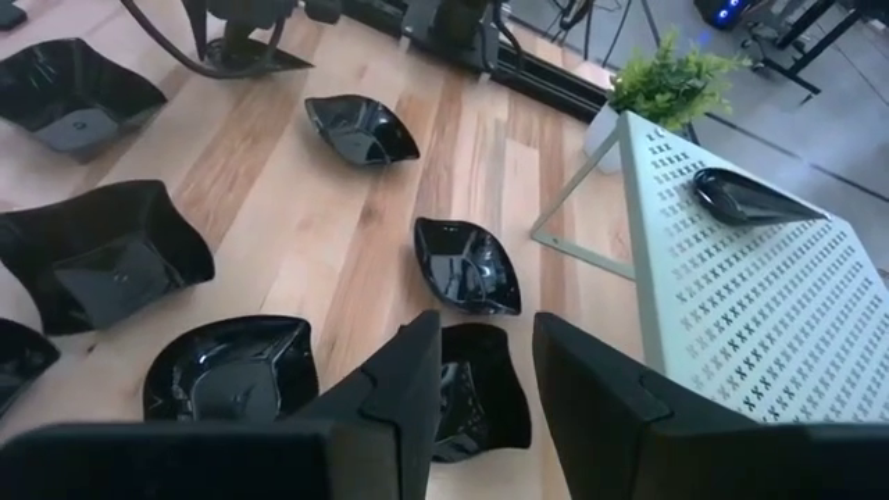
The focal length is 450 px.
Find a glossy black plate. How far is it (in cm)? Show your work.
Pixel: (467, 268)
Edges: (420, 265), (513, 268)
Apparent size = √((513 - 420)² + (268 - 265)²) = 93 px
Physical size ≈ 7.9 cm
Depth = focal length · physical size / apparent size = 450 · 7.9 / 93 = 38.2 cm
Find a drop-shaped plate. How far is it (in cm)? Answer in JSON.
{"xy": [232, 372], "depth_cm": 25.9}
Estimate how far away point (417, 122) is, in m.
0.48
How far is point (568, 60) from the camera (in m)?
0.70
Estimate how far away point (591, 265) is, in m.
0.46
